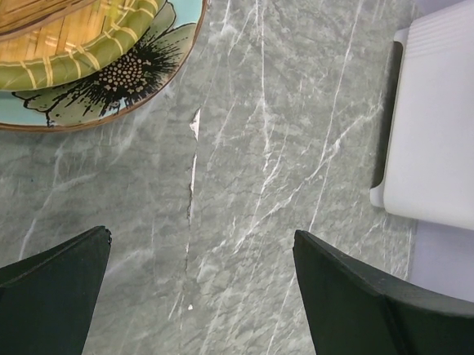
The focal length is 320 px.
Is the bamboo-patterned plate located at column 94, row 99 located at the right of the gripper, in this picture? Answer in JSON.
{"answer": false}

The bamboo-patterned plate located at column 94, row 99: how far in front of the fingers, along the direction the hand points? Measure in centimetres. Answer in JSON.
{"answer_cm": 5.3}

